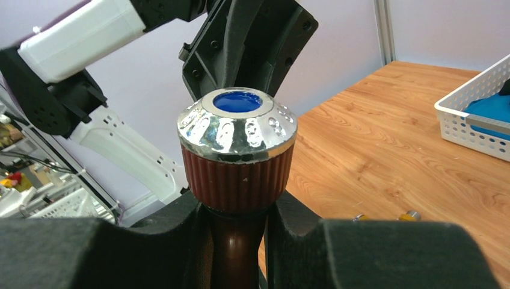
The ribbed knob is roughly 3.3 centimetres across.
The z-distance from the camera to the ribbed knob is 7.2 centimetres.
